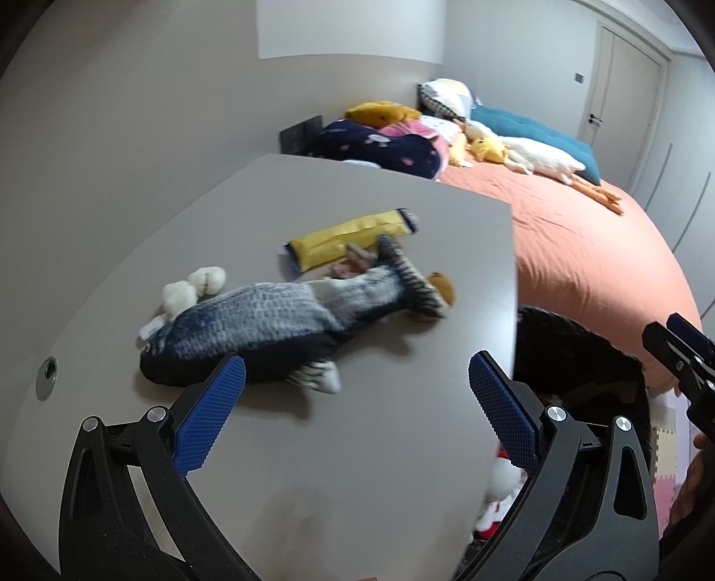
- I'd like the distance from the camera to the spot at pixel 560,257. Reply in plain English.
- The spot at pixel 560,257 appears at a camera distance of 76.6 cm.
- Can you tell how much farther the camera is from the spot at pixel 140,175 than from the spot at pixel 439,511? Reply in plain English.
- The front-to-back separation from the spot at pixel 439,511 back to the spot at pixel 140,175 is 14.4 cm.
- Which is nearer in depth, the spot at pixel 421,480 or the spot at pixel 482,115? Reply in plain English.
- From the camera's viewpoint, the closer of the spot at pixel 421,480 and the spot at pixel 482,115 is the spot at pixel 421,480.
- Which is the closer of the two, the spot at pixel 252,58 or the spot at pixel 460,81? Reply in plain English.
- Of the two, the spot at pixel 252,58 and the spot at pixel 460,81, the one nearest the camera is the spot at pixel 252,58.
